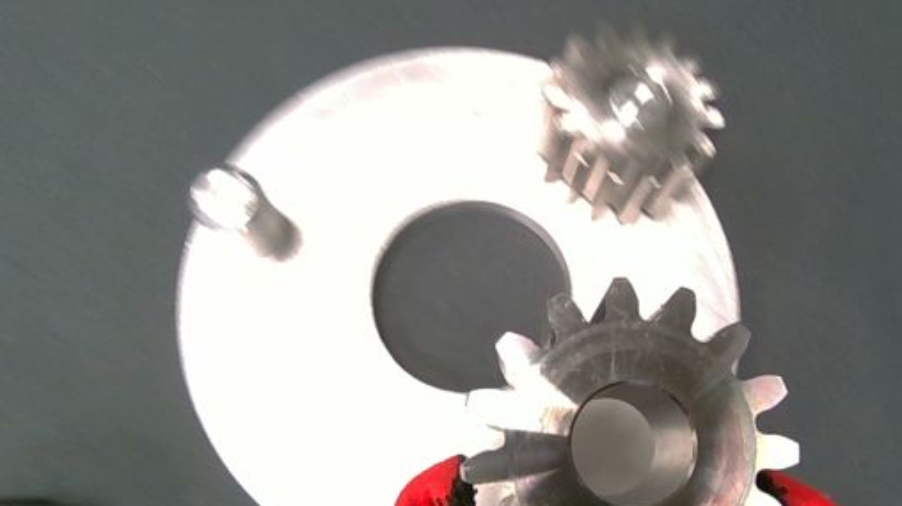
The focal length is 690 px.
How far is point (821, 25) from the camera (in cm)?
20.9
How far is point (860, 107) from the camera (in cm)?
20.4
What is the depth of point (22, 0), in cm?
18.0
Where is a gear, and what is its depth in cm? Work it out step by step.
Location: (631, 118)
Edge pixels: (552, 68), (695, 174)
Size in the image = sqrt((695 - 552)^2 + (174 - 68)^2) = 178 px
Physical size ≈ 4.0 cm
Depth = focal length * physical size / size in the image = 690 * 4.0 / 178 = 15.5 cm
